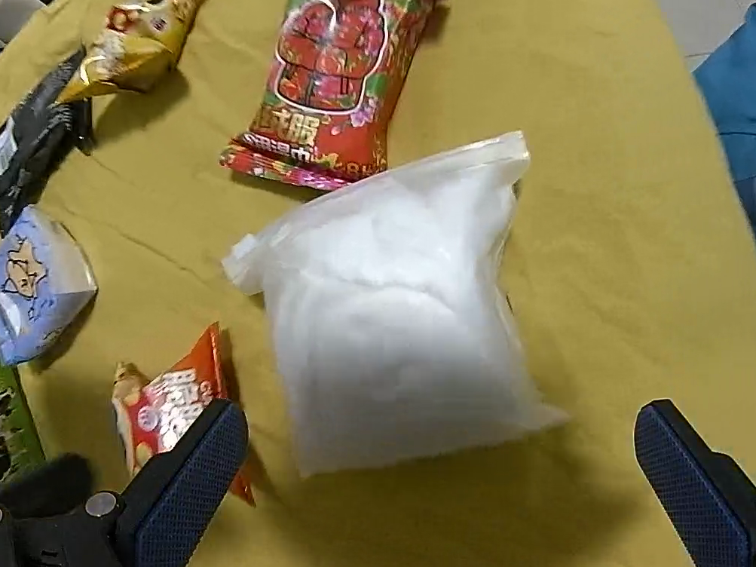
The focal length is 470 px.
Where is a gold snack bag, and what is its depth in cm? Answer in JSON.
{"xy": [142, 41], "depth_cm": 17.7}
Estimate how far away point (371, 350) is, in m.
0.151
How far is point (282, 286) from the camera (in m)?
0.162
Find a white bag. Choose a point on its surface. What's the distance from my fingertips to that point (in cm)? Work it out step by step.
Where the fingertips would meet: pixel (445, 402), depth ~ 12.9 cm
White bag: pixel (407, 308), depth ~ 15.1 cm
Ahead = object depth - fingertip depth = 15.1 - 12.9 = 2.2 cm
Right of the fingertips ~ -1.2 cm
Down from the fingertips ~ -2.5 cm
Straight-line distance = sqrt(ahead**2 + right**2 + down**2) = sqrt(2.2**2 + (-1.2)**2 + (-2.5)**2) = 3.5 cm
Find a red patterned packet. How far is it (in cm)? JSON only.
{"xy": [335, 72], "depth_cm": 17.1}
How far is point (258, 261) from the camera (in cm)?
17.1
